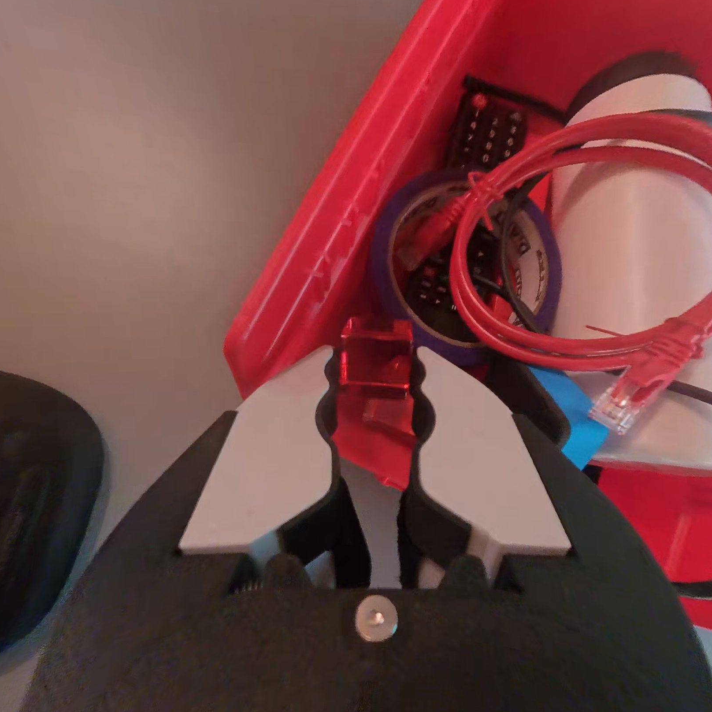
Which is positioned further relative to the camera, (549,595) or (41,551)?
(41,551)

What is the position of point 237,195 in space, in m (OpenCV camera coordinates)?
(-0.067, -0.091, 0.213)

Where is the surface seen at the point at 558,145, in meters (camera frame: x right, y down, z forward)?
(0.092, -0.094, 0.159)

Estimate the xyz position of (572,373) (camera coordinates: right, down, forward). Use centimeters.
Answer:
(9.3, 0.8, 14.5)

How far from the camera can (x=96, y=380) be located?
186mm

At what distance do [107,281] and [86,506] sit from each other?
11.2 cm

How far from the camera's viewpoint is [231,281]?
20.4cm

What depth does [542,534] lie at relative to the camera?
6.1cm

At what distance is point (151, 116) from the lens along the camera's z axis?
21.6 cm

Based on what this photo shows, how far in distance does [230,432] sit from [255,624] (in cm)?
4.7

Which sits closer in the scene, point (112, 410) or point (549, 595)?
point (549, 595)

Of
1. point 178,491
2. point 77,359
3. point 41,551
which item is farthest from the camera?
point 77,359

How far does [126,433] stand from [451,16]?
0.229 metres

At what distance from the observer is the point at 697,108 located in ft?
0.537

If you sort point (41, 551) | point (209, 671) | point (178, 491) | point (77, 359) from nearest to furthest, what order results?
point (209, 671) < point (178, 491) < point (41, 551) < point (77, 359)

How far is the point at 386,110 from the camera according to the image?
12.0 centimetres

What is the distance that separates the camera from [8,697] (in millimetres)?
157

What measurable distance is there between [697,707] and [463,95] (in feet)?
0.888

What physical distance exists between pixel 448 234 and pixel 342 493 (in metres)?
0.143

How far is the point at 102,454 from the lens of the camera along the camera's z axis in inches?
6.96

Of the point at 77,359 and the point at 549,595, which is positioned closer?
the point at 549,595

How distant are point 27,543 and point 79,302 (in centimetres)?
11.2

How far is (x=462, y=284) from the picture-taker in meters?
0.153
